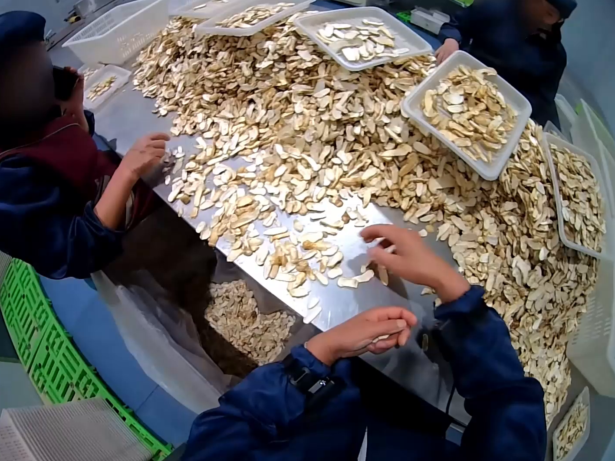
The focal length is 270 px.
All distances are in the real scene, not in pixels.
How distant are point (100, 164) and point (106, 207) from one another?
199 millimetres

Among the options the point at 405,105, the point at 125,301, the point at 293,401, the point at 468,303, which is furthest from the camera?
the point at 125,301

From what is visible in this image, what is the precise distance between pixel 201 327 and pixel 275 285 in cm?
65.5

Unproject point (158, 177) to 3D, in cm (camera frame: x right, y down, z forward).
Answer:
(-33.0, -12.0, 51.7)

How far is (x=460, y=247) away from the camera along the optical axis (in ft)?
1.56

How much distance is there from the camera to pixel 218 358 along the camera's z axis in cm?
91.1

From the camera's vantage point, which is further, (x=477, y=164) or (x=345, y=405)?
(x=345, y=405)

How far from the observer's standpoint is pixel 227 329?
0.89 metres

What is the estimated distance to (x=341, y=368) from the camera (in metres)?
0.45

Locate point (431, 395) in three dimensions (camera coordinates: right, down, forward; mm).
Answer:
(231, 295, 376)

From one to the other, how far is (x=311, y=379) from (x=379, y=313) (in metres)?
0.15

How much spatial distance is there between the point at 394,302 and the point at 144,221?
0.61 meters

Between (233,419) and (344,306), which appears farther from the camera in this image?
(344,306)

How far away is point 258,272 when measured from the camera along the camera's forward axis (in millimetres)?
448

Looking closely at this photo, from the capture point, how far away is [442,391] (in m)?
0.38

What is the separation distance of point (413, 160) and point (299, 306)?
0.35 m

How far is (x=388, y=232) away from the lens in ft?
1.26

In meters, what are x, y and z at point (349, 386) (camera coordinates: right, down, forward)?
(0.085, 0.294, 0.436)

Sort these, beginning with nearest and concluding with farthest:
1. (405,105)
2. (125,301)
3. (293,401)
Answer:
(293,401)
(405,105)
(125,301)

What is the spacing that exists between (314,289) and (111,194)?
16.76 inches

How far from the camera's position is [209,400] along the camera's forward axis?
44.6 centimetres

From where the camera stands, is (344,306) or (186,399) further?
(186,399)

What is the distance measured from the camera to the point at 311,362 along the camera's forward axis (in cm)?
35.6
